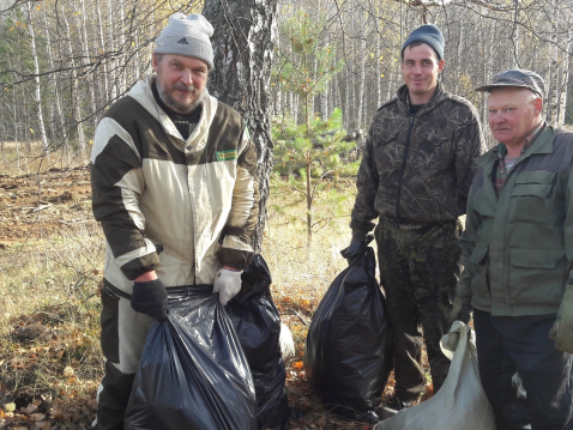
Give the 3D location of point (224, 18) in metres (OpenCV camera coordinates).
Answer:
(-0.38, -1.22, 3.45)

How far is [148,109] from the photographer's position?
7.59ft

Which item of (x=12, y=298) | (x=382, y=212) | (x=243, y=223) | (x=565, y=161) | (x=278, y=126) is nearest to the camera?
(x=565, y=161)

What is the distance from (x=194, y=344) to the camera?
7.52ft

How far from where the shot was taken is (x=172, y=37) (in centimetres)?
229

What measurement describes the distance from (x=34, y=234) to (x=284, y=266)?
5213 mm

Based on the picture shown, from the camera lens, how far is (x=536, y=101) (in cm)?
219

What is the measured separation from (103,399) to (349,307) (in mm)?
1398

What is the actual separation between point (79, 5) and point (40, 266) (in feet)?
52.3

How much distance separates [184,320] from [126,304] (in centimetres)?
27

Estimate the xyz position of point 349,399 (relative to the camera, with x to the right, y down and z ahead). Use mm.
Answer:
(377, 1102, 3160)

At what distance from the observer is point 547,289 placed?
211cm

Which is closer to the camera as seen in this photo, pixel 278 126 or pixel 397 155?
pixel 397 155

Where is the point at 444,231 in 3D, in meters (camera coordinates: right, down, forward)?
(0.89, 0.09, 2.97)

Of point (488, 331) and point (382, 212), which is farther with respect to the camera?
point (382, 212)

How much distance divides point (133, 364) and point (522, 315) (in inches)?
67.0

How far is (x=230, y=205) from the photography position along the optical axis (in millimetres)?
2637

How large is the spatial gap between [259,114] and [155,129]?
138 centimetres

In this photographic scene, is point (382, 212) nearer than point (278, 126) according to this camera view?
Yes

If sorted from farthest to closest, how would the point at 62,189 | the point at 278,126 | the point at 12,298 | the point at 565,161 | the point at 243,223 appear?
the point at 62,189 > the point at 278,126 > the point at 12,298 > the point at 243,223 > the point at 565,161

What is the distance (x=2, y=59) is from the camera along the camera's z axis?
1785 centimetres

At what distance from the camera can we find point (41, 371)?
3.42m

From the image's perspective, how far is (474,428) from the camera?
2453mm
